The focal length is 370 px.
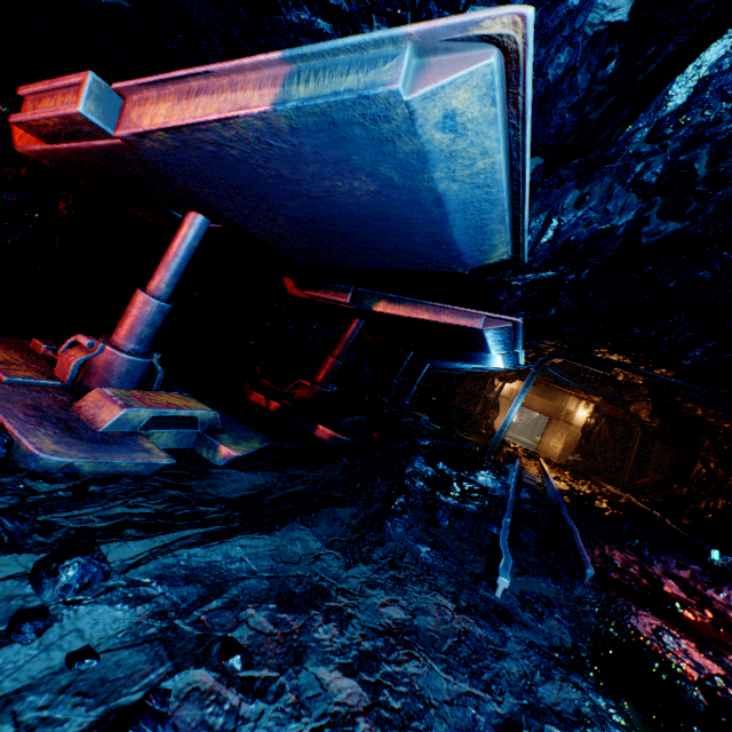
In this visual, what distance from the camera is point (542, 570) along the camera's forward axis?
11.3ft

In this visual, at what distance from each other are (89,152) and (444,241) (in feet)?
6.96

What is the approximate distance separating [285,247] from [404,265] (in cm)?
97

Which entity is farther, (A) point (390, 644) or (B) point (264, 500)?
(B) point (264, 500)

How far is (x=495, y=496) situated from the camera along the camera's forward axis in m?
5.59

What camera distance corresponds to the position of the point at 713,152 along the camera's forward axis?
93.7 inches

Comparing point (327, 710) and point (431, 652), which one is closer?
point (327, 710)

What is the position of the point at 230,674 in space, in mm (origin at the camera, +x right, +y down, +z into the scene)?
(-458, 1042, 1237)

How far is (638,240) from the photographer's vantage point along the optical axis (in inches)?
119

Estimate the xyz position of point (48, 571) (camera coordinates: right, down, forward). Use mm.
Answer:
(-1084, 701, 1250)

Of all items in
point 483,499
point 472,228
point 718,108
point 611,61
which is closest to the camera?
point 472,228

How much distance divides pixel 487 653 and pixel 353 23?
290 centimetres

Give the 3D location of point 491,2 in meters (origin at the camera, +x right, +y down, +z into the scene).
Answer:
(0.41, -1.18, 1.19)

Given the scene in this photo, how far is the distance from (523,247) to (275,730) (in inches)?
104

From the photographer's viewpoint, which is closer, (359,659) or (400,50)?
(400,50)

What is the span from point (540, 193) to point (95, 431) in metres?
3.58

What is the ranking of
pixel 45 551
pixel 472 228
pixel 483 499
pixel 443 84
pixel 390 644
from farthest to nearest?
pixel 483 499, pixel 472 228, pixel 390 644, pixel 45 551, pixel 443 84

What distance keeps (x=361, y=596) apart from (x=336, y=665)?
510 mm

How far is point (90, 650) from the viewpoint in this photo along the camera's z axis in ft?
3.70

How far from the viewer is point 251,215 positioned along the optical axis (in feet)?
8.09

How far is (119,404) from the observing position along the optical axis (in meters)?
2.25

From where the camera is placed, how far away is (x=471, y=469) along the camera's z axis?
7.42 meters

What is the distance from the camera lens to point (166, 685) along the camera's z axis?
3.68 feet
